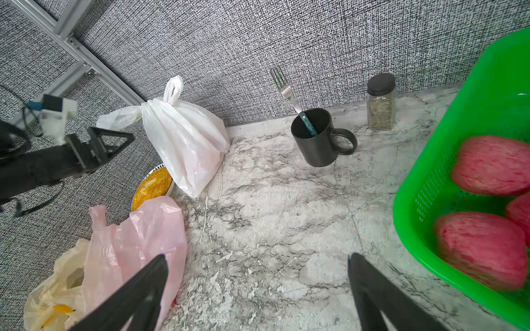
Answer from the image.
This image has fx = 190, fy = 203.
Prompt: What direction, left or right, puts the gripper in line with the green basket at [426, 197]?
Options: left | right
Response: right

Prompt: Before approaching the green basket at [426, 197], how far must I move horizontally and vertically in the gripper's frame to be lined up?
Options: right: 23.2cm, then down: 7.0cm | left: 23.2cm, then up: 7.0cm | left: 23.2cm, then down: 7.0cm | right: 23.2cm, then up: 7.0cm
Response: right: 23.2cm, then down: 7.0cm

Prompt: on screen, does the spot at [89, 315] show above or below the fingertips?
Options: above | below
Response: below

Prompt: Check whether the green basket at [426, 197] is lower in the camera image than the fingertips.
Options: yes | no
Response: no

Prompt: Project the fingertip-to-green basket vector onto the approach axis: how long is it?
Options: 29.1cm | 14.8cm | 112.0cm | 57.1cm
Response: 14.8cm

